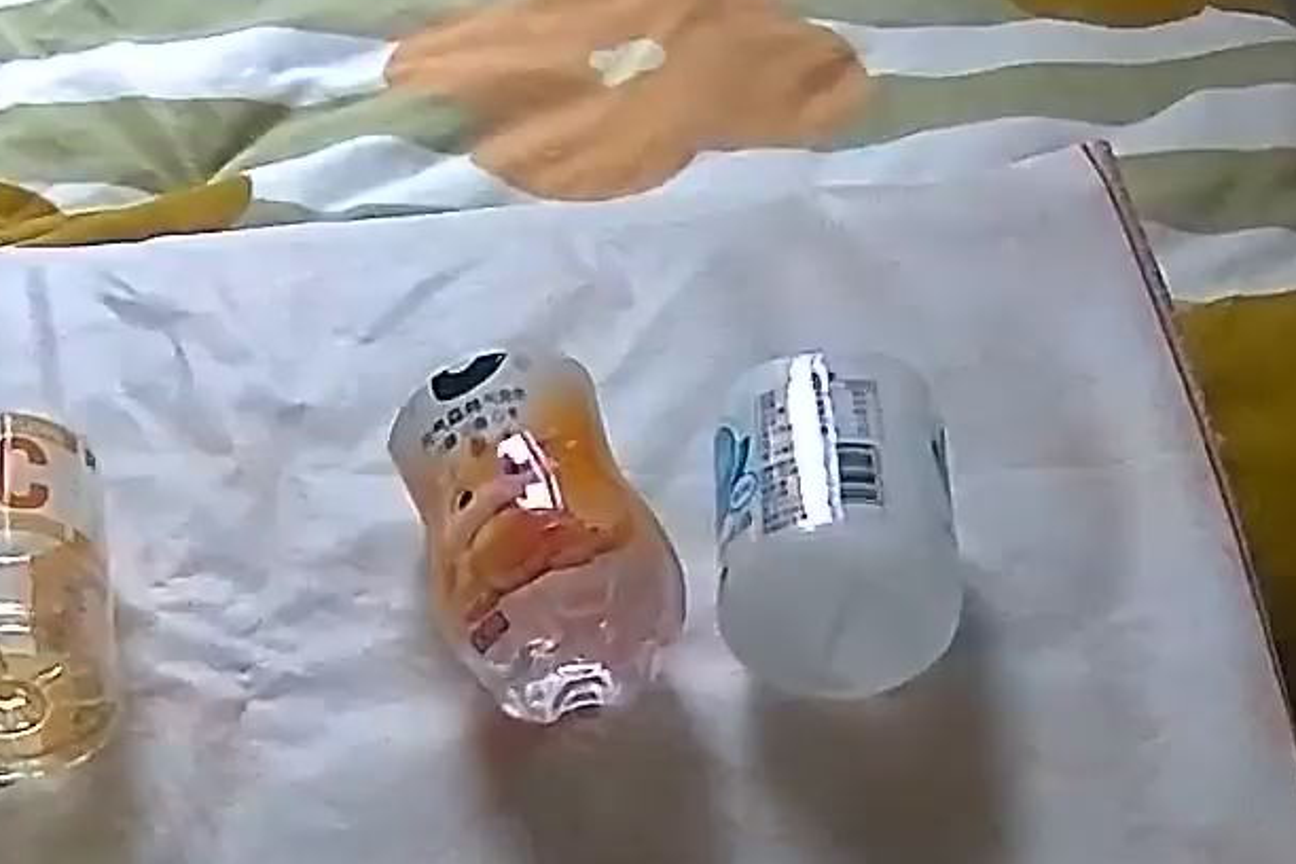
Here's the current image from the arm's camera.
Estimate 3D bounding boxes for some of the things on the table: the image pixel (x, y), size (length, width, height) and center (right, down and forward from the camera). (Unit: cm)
1. white plastic bottle: [841, 574]; [7.1, 5.5, 5.7]; [4.6, 2.7, 40.2] cm

